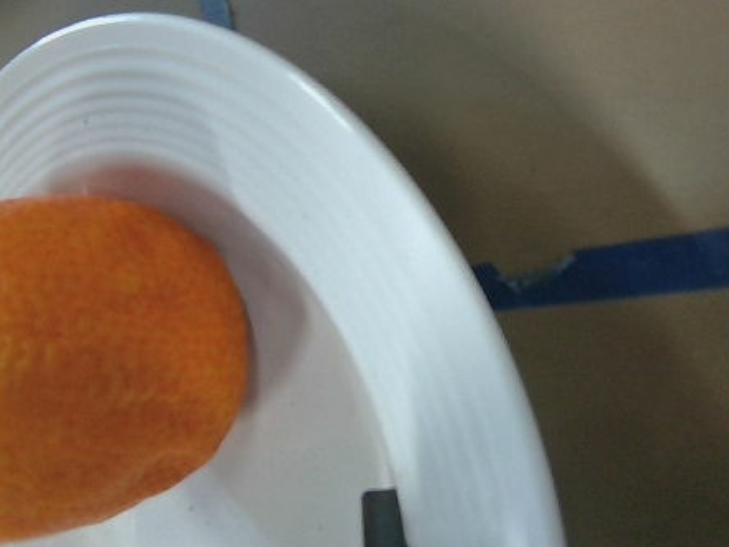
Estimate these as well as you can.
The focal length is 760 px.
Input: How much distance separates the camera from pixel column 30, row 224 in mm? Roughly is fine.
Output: 148mm.
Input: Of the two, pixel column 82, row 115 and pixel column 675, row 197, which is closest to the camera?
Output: Pixel column 675, row 197.
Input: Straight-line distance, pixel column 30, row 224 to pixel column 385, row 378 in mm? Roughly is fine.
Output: 79mm.
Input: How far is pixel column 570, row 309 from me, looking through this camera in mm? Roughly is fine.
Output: 139mm.
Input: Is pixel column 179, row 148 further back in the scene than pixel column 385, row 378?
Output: Yes.
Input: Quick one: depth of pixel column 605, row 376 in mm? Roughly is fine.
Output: 139mm.
